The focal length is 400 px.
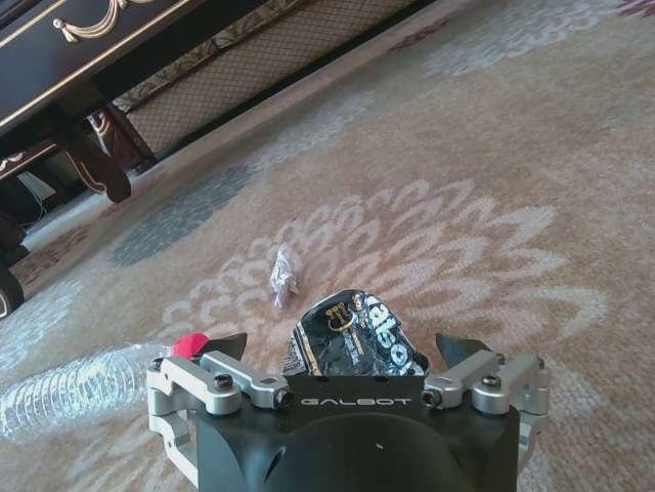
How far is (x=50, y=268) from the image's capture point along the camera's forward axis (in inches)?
45.17

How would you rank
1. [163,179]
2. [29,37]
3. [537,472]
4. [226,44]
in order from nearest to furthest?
1. [537,472]
2. [29,37]
3. [163,179]
4. [226,44]

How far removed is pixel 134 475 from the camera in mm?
296

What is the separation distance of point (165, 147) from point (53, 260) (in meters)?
0.90

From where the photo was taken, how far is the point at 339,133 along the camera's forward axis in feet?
2.52

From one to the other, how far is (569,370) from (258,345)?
0.772 feet

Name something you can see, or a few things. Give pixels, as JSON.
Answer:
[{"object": "small dark crumpled wrapper", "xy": [358, 330]}]

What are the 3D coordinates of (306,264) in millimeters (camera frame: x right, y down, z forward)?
(-17, 17, 422)

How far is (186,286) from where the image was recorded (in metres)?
0.54

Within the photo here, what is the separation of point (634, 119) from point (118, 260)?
0.86m

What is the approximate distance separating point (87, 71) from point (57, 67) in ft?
0.16

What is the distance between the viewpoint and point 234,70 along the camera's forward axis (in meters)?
1.76

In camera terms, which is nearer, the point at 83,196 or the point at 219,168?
the point at 219,168

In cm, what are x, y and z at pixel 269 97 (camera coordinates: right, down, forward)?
(-24.9, -70.8, 187.4)

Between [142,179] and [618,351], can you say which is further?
[142,179]

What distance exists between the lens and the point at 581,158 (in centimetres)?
33.5

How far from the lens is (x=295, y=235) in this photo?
1.624ft

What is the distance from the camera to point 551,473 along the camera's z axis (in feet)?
0.56
